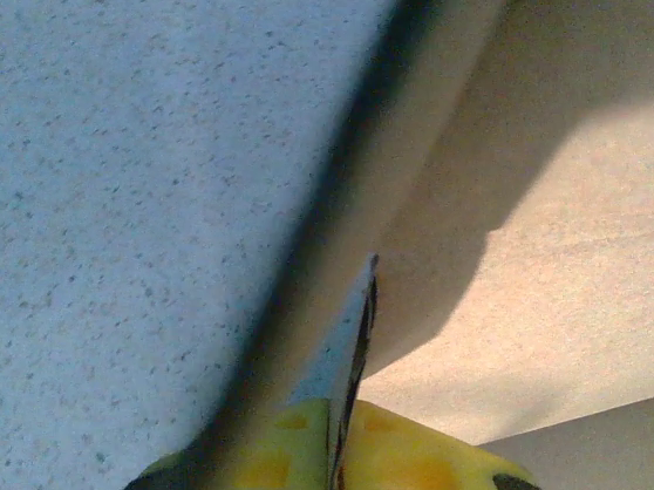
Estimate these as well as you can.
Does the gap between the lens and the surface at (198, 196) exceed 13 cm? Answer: Yes
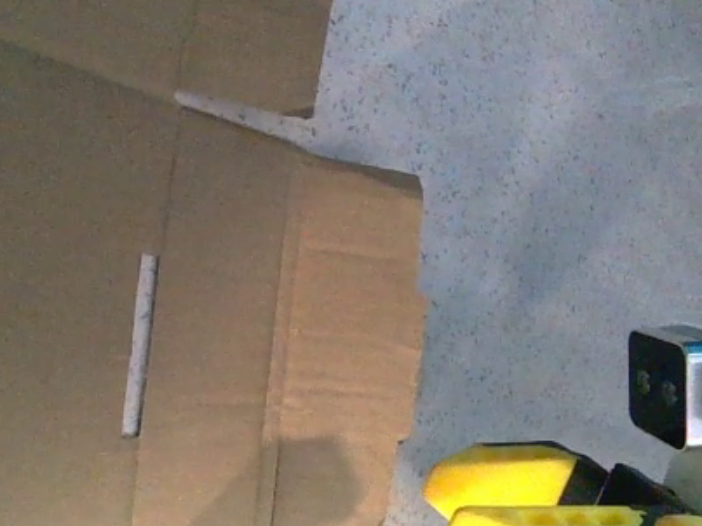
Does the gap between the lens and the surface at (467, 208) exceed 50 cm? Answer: No
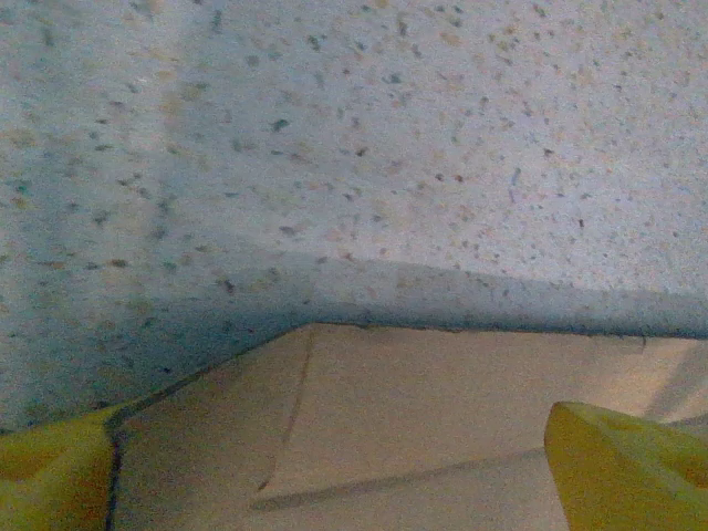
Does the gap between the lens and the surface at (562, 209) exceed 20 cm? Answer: No
